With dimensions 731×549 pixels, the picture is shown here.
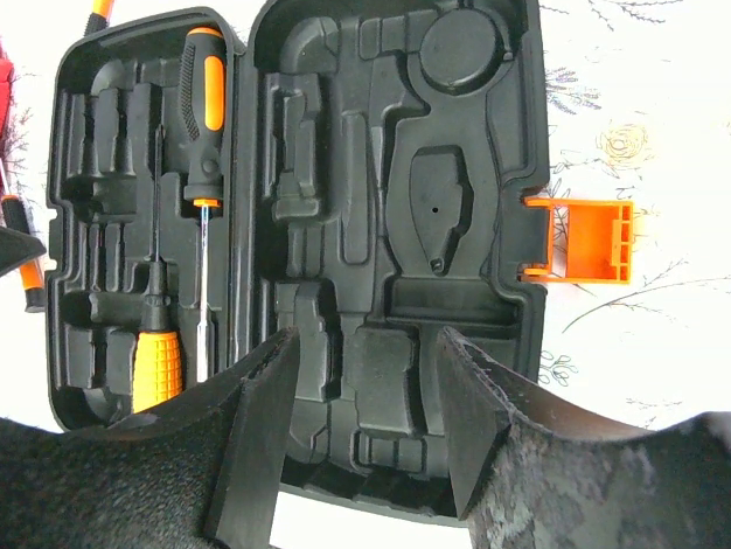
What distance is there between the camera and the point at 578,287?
206 millimetres

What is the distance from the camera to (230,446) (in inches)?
3.08

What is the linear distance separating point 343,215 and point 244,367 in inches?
5.69

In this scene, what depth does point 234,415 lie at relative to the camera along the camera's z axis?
8.1 cm

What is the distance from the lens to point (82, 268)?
0.29m

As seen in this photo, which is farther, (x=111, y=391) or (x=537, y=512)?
(x=111, y=391)

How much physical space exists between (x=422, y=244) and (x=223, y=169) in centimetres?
11.7

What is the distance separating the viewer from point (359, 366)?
218 millimetres

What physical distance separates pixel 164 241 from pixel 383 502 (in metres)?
0.19

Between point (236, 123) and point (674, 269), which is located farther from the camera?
point (236, 123)

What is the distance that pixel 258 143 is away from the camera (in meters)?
0.24

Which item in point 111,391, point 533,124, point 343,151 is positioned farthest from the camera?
point 111,391

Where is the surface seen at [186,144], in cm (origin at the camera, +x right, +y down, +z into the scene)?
(-10.7, -7.7, 27.2)

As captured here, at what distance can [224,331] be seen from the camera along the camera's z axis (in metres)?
0.25

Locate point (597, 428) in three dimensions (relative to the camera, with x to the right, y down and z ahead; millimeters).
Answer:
(34, 23, 67)

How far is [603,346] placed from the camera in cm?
20.2

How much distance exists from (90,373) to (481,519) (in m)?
0.28
